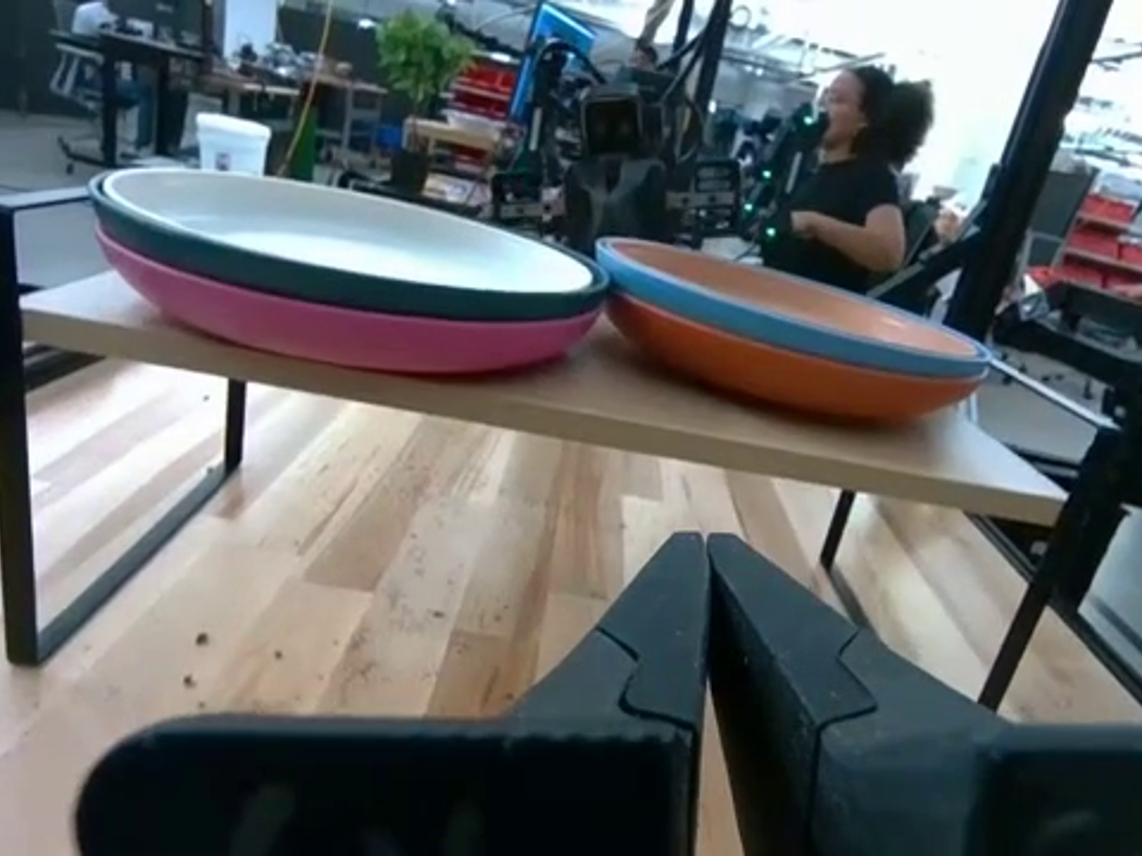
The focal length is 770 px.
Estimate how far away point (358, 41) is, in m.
5.197
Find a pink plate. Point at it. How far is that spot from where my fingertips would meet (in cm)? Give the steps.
Where the fingertips would meet: pixel (714, 569), depth ≈ 11.0 cm
Pink plate: pixel (343, 336), depth ≈ 24.4 cm
Ahead = object depth − fingertip depth = 24.4 − 11.0 = 13.4 cm
Right of the fingertips ≈ -10.5 cm
Down from the fingertips ≈ -5.0 cm
Total distance = √(ahead² + right² + down²) = √(13.4² + (-10.5)² + (-5.0)²) = 17.7 cm
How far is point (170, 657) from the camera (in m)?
0.323
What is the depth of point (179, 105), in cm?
476.3
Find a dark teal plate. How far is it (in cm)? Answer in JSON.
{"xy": [296, 262], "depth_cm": 22.9}
